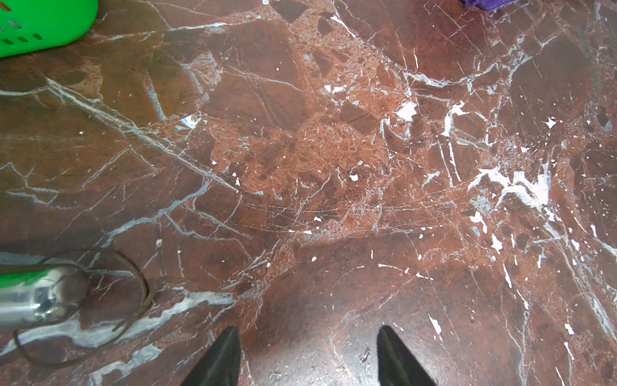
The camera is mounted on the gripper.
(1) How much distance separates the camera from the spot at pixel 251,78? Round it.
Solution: Maybe 20 cm.
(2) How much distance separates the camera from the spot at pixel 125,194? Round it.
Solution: Maybe 16 cm.
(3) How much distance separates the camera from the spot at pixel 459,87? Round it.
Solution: Maybe 24 cm.
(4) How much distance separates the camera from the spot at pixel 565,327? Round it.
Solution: Maybe 20 cm.
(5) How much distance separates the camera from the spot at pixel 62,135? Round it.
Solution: Maybe 16 cm.
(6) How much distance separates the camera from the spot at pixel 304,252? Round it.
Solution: Maybe 18 cm.
